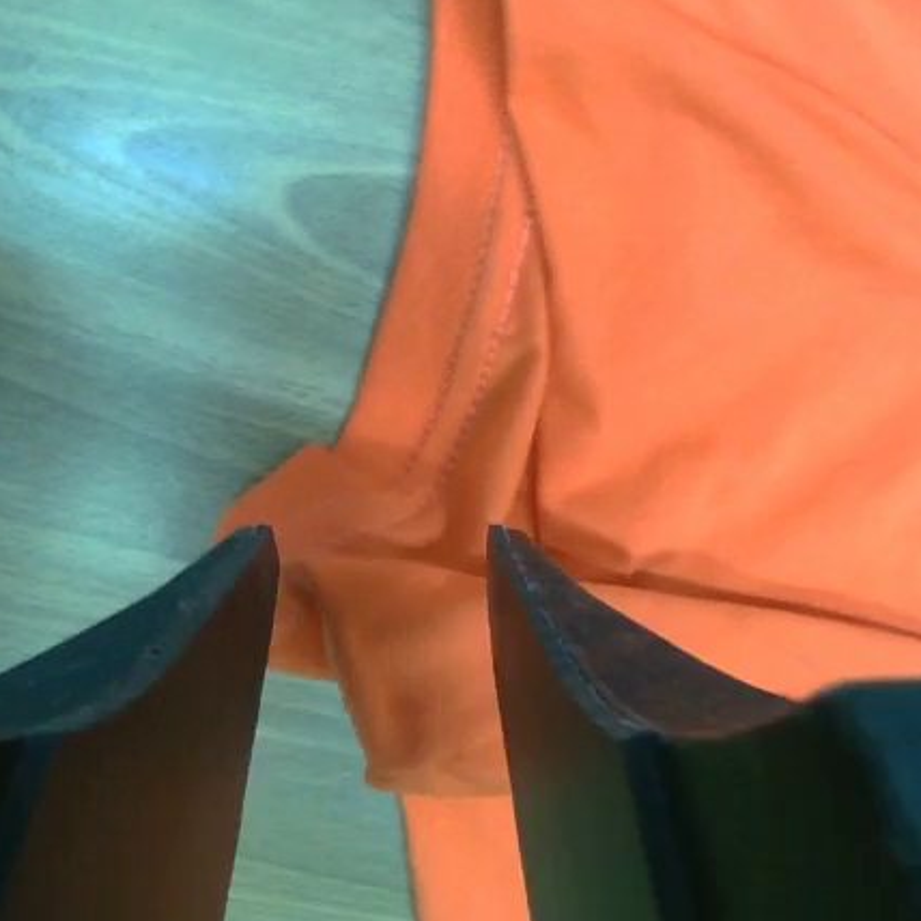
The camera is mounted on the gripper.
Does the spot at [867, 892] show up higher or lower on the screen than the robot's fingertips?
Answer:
lower
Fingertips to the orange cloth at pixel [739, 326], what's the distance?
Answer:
11.2 cm
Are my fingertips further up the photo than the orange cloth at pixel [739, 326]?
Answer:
no
